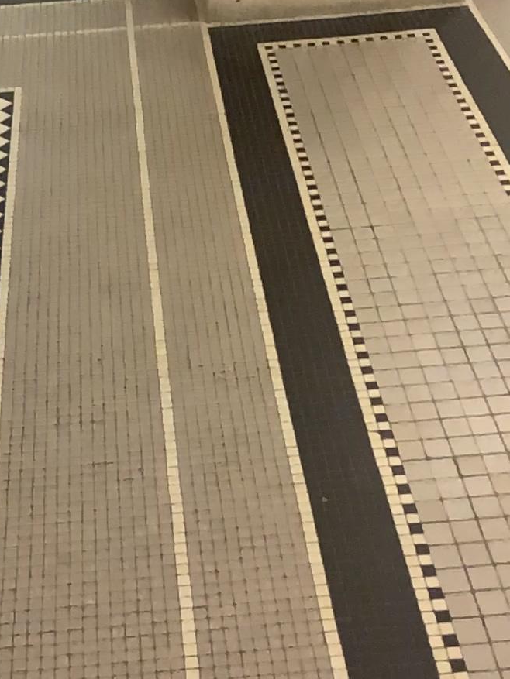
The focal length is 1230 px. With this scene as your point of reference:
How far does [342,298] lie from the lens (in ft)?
7.81

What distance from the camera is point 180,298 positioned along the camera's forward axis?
7.85 ft

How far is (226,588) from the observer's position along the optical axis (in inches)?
73.1

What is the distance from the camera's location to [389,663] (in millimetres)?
1748

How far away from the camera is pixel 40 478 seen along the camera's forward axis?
80.1 inches

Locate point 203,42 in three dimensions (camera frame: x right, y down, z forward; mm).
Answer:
(-136, -797, 3263)

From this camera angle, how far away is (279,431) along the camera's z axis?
83.3 inches

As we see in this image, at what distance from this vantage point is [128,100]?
3.01 metres

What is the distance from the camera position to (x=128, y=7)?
3413 millimetres

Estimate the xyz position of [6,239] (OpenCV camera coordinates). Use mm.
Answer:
(-519, -206, 2542)

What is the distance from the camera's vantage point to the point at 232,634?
1.79 metres

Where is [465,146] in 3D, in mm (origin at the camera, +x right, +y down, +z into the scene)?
(473, -434, 2794)

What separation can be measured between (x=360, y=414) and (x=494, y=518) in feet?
0.99
